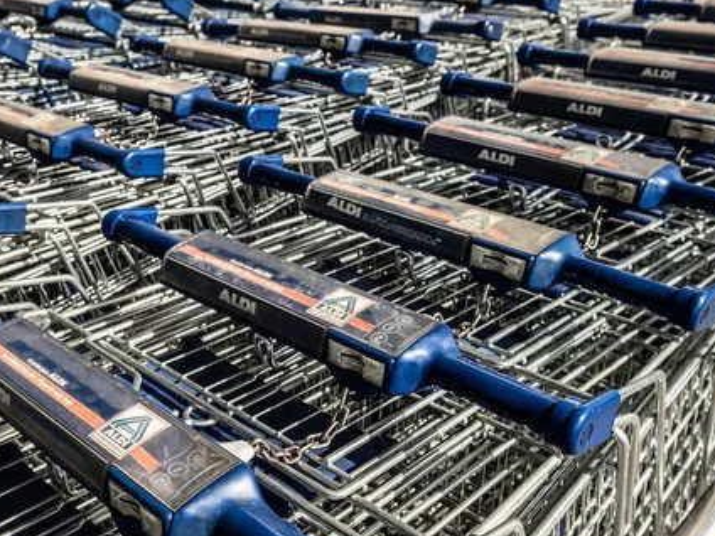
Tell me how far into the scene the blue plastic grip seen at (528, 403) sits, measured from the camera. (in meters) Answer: 1.001
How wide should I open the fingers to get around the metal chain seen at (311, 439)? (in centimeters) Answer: 1.1
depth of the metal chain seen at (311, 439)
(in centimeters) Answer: 111.6
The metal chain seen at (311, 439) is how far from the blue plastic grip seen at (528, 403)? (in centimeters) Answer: 19.3
